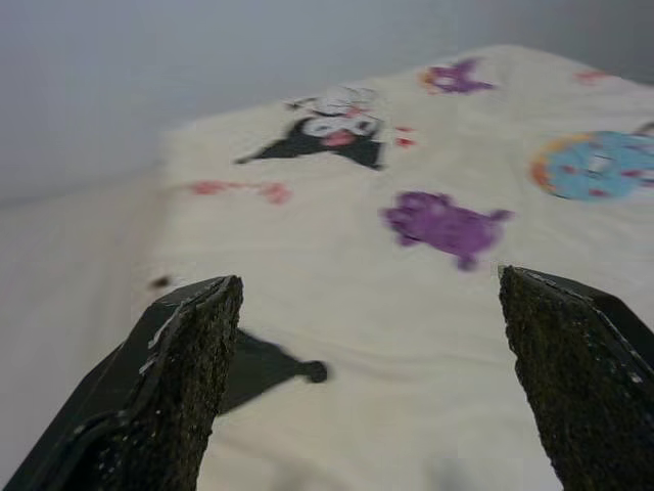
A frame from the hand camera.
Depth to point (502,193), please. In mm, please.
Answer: 415 millimetres
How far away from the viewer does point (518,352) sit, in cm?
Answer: 9.9 centimetres
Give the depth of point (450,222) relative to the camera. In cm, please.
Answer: 38.7 centimetres
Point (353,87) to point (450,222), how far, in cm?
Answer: 41.8 centimetres
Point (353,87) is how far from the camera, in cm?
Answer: 71.6 centimetres
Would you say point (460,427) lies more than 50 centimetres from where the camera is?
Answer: no
